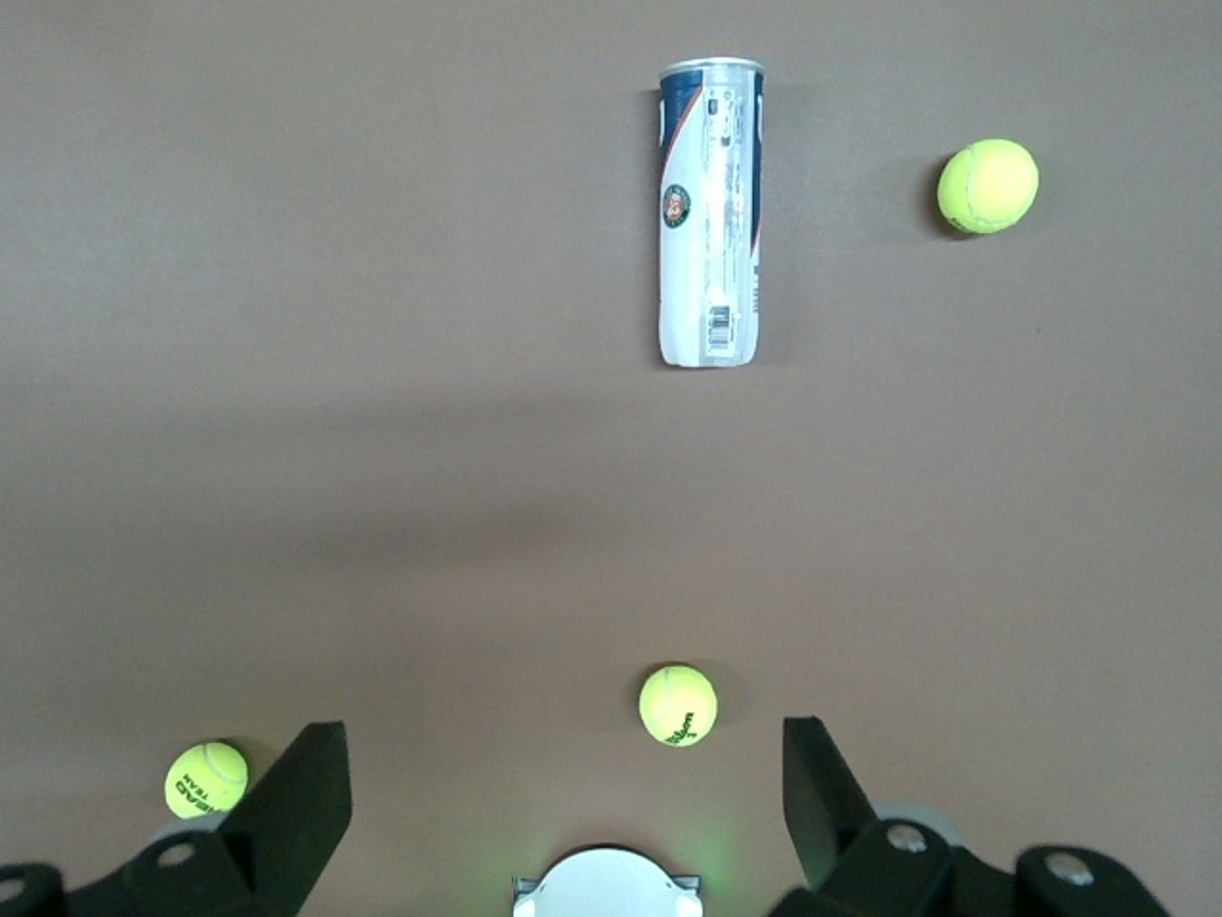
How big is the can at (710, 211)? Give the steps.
Physical size ~ 21.3 cm
Opposite edges: (709, 367), (711, 58)
Size in pixels = sqrt((711 - 709)**2 + (367 - 58)**2) = 309 px
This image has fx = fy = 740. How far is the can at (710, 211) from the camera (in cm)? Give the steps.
Distance = focal length * physical size / size in pixels = 740 * 21.3 / 309 = 51.0 cm
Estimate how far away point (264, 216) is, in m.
0.589
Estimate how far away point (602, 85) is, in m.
0.562
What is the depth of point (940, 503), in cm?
63.7
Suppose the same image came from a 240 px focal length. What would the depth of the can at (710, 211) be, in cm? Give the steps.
Distance = focal length * physical size / size in pixels = 240 * 21.3 / 309 = 16.5 cm
